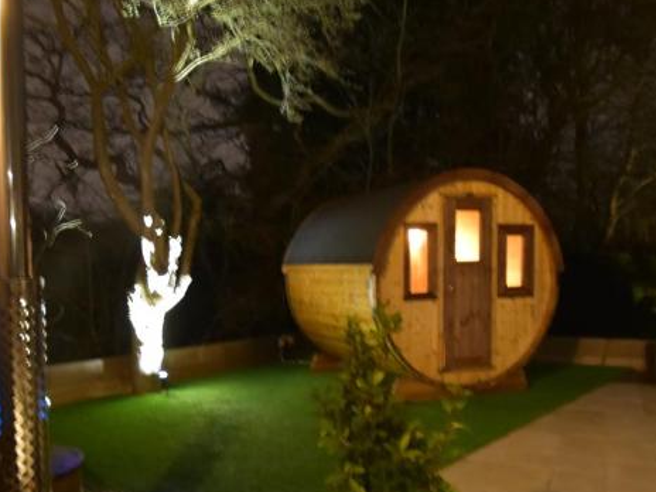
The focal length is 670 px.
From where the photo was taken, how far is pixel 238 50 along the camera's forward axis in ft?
29.5

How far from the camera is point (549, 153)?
51.0 feet

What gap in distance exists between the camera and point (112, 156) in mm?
10076

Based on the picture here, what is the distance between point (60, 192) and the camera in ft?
32.7

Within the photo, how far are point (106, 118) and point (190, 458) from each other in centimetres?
616

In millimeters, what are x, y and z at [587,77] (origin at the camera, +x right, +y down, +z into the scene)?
(5247, -3392, 15041)

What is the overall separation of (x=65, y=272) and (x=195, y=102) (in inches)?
166

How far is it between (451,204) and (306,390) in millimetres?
2935

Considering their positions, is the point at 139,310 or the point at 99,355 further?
the point at 99,355

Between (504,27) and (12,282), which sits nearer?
(12,282)

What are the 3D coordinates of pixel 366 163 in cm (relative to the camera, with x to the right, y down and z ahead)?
(71, -161, 1401)

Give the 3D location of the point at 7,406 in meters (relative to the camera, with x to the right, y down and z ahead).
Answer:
(-1.31, 0.65, 2.57)

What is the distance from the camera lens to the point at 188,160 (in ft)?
37.6

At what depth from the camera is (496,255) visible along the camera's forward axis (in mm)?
8756

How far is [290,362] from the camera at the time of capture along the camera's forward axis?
1110 centimetres

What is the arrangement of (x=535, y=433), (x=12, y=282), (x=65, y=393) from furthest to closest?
(x=65, y=393) → (x=535, y=433) → (x=12, y=282)

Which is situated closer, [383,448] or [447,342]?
[383,448]

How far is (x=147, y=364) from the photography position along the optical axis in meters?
8.39

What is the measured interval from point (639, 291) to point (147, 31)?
1373 centimetres

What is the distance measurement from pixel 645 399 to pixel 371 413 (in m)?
6.76

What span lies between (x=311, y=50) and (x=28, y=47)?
13.0 ft

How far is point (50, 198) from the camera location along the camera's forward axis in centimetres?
982

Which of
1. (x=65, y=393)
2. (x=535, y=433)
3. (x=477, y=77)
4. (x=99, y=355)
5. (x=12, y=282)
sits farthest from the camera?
(x=477, y=77)
